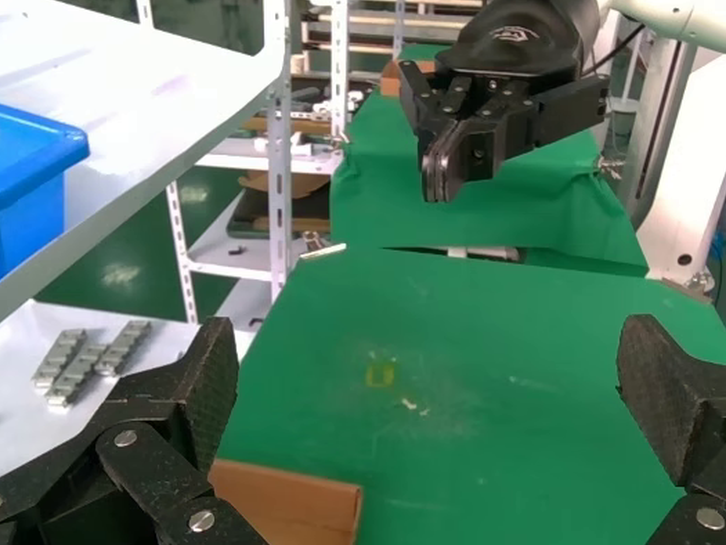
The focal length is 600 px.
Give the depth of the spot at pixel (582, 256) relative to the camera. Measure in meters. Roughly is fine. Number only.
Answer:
1.4
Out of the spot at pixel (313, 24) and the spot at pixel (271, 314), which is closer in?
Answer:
spot at pixel (271, 314)
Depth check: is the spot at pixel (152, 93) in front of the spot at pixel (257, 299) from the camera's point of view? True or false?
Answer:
true
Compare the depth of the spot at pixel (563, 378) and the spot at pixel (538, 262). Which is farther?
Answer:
spot at pixel (538, 262)
